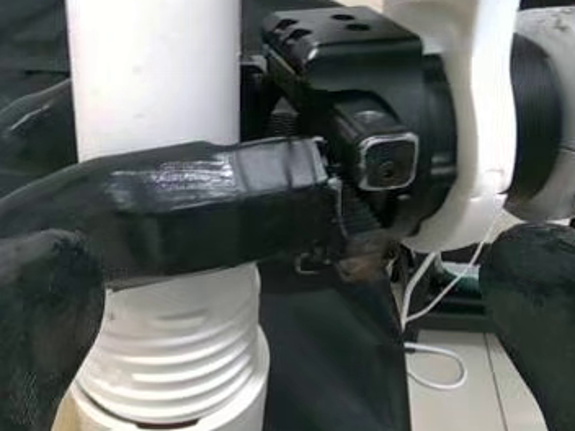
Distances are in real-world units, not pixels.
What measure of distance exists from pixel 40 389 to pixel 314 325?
19.6 centimetres

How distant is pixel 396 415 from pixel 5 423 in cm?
19.2

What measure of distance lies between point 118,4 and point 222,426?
11.9 cm

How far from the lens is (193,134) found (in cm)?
15.1

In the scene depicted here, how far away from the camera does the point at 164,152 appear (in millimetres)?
135

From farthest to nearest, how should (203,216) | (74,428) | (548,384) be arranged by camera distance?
(74,428), (203,216), (548,384)

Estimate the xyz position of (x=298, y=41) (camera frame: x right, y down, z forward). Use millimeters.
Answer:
(2, -41, 156)

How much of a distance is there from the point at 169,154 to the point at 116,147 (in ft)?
0.07

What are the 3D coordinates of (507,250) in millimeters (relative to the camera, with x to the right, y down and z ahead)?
(32, 5, 101)

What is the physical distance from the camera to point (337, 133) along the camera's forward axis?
14.6 centimetres

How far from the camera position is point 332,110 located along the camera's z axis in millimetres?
150

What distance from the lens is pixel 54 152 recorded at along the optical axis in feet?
0.60

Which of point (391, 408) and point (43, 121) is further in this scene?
point (391, 408)

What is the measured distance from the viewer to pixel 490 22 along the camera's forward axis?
147mm

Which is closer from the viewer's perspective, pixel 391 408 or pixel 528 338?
pixel 528 338

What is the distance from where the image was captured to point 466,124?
0.16 metres

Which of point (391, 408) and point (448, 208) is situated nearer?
point (448, 208)

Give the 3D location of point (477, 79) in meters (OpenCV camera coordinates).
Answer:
(0.043, -0.031, 0.153)

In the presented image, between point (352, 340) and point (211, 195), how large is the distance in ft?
0.49

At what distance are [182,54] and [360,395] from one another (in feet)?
0.49

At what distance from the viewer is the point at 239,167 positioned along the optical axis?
133 mm

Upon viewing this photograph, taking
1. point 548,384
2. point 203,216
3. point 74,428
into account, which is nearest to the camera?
point 548,384

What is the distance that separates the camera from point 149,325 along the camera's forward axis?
0.573 ft
